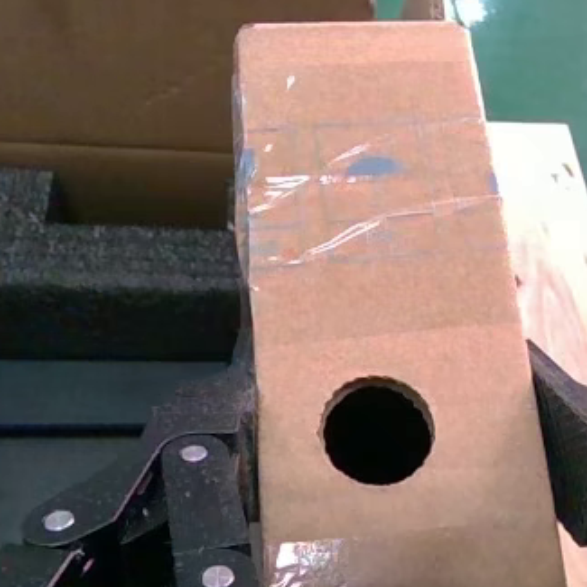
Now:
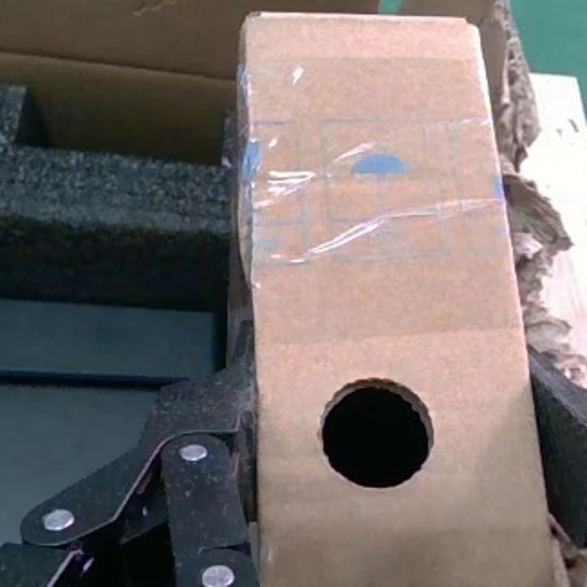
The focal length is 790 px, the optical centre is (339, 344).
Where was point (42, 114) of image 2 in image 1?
[69, 197]
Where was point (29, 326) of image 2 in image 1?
[62, 383]
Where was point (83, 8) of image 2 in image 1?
[102, 102]
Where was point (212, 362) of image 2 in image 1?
hidden
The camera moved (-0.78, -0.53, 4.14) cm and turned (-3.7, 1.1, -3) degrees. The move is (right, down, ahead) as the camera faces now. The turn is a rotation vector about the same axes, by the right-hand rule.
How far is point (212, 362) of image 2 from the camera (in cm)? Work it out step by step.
Match in image 1: hidden, so can't triangulate
Estimated depth ≈ 43.1 cm
